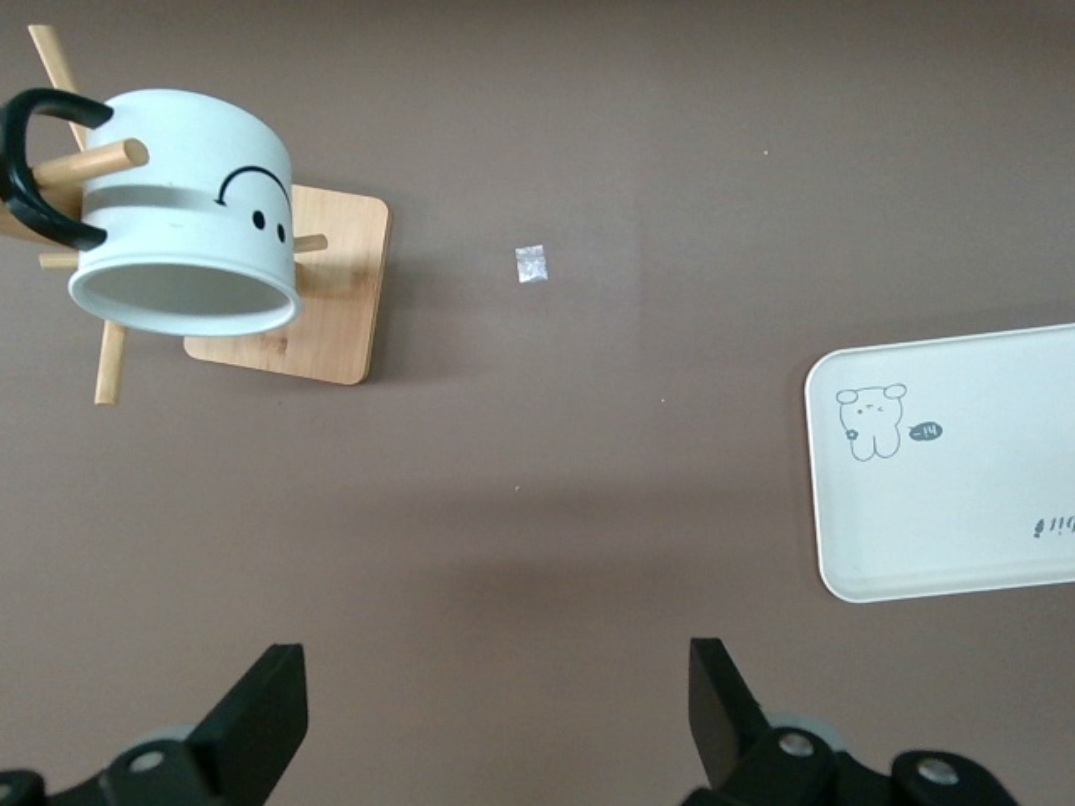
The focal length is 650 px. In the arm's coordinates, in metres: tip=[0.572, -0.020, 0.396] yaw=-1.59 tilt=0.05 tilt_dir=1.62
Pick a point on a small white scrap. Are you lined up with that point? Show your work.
Small white scrap: at (528, 256)
Going straight down, the gripper lands at: (552, 440)
Gap right in the picture ≈ -0.017 m
Gap up in the picture ≈ 0.158 m
Picture right, in the arm's axes = (cos(yaw), sin(yaw)) = (cos(-1.59), sin(-1.59)) = (-0.019, -1.000)
Picture up, in the arm's axes = (-sin(yaw), cos(yaw)) = (1.000, -0.019)
Move = gap right * picture right + gap up * picture up = -0.017 * (-0.019, -1.000) + 0.158 * (1.000, -0.019) = (0.158, 0.014) m
Target = tip + move = (0.572, -0.020) + (0.158, 0.014) = (0.730, -0.006) m
Distance to move = sqrt(0.158^2 + 0.014^2) = 0.159 m
Lined up (within 0.02 m)? 0.159 >= 0.02, so no
